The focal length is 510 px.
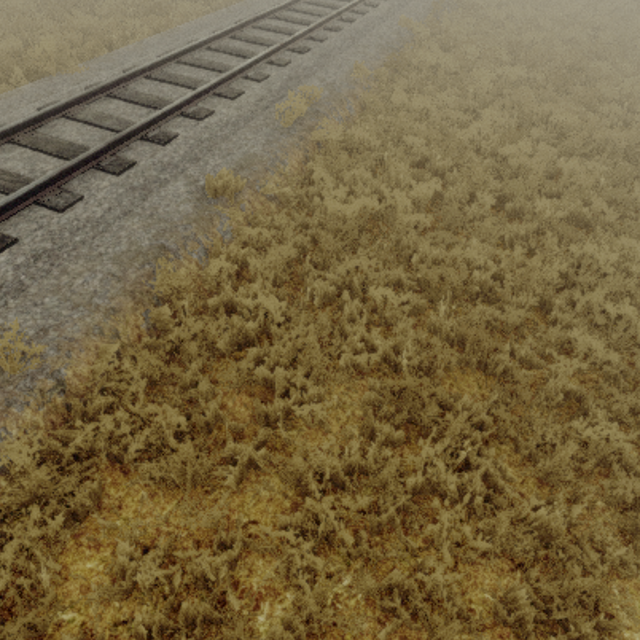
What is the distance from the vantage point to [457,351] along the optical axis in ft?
20.8

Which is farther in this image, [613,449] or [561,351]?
[561,351]

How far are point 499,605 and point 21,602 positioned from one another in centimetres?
361

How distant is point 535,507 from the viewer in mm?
4870

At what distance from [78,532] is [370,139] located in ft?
24.0

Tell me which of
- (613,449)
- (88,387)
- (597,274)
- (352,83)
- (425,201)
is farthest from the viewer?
(352,83)

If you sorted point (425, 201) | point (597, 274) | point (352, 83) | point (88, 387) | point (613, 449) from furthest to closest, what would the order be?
point (352, 83) > point (425, 201) > point (597, 274) > point (88, 387) > point (613, 449)

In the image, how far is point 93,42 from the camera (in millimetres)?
11258

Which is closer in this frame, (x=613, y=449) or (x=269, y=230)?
(x=613, y=449)

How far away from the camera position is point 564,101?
11745 millimetres

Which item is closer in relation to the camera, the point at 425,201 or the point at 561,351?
the point at 561,351

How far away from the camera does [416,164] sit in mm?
9351

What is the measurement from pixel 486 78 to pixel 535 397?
901 centimetres

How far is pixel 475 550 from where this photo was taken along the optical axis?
4461 millimetres

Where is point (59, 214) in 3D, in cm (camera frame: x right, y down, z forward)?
(-334, -140, 670)

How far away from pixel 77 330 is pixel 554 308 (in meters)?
5.73

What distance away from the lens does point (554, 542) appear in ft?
15.2

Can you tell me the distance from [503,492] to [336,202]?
14.8 ft

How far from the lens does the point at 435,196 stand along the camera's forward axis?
863 centimetres

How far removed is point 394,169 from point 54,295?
525 cm

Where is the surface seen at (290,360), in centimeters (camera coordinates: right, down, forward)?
(-31, 42, 572)

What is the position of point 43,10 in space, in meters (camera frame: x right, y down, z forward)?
(-7.60, -8.60, 13.81)

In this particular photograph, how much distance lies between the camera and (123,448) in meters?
5.04
